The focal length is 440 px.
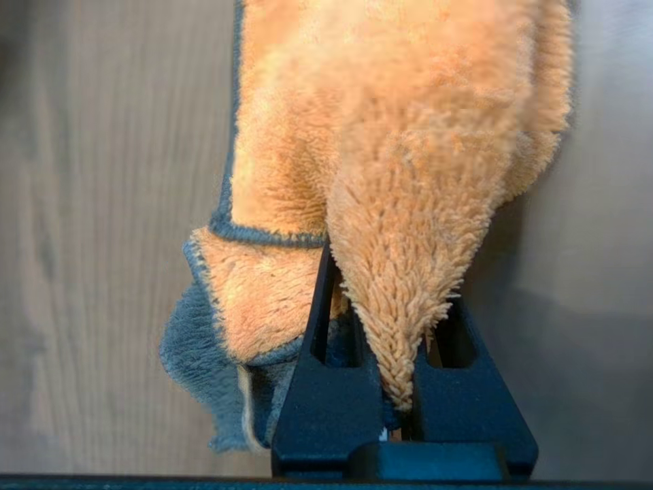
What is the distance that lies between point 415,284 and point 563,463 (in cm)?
8.2

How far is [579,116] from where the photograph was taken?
9.9 cm

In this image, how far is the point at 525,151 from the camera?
0.096 meters

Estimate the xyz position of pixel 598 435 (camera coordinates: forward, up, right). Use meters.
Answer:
(0.113, -0.051, 0.073)

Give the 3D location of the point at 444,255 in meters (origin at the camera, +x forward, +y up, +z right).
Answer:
(0.086, -0.002, 0.023)

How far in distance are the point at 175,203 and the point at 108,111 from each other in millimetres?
46

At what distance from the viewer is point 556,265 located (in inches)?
4.27

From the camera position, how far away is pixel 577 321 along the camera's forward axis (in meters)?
0.109

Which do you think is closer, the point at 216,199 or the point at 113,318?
the point at 216,199

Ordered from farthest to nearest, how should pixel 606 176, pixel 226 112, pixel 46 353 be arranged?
pixel 46 353
pixel 226 112
pixel 606 176

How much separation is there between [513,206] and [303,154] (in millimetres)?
56

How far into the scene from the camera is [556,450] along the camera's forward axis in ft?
0.394

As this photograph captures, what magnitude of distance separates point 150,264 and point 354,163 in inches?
4.72

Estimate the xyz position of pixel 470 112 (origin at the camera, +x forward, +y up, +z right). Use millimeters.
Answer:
(85, 26, 28)

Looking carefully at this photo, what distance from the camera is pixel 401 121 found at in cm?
8.8

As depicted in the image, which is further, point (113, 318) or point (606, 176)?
point (113, 318)

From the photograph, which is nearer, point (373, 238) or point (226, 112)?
point (373, 238)

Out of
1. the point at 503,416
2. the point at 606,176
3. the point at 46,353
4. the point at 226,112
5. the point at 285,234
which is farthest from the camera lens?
the point at 46,353

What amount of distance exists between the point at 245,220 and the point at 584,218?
0.090 m

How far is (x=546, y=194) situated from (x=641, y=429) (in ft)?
0.217

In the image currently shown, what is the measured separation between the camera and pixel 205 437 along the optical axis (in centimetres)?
19.1

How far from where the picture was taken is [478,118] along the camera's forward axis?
0.085m

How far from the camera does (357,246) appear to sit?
0.293 ft
